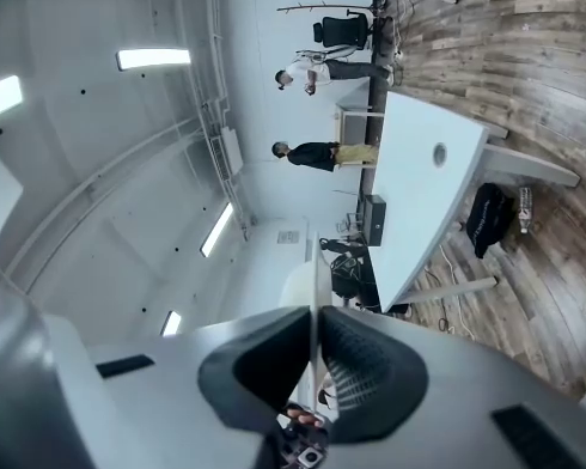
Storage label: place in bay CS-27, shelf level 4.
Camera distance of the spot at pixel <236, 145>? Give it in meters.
3.36
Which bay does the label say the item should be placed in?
Bay CS-27
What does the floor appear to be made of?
Wood or wood-look planks
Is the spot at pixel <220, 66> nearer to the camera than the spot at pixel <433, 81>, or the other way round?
spot at pixel <433, 81>
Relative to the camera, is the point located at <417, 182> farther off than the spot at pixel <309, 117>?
no
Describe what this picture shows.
It is a sideways wide-angle view of a white room with a white table, people standing beyond it, a bag and a bottle on the floor, bright ceiling lights, and a gripper in the foreground.
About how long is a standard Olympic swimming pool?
50 metres
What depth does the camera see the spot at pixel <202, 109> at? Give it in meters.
2.42
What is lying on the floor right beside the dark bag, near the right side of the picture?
It is a plastic bottle with a label on it.
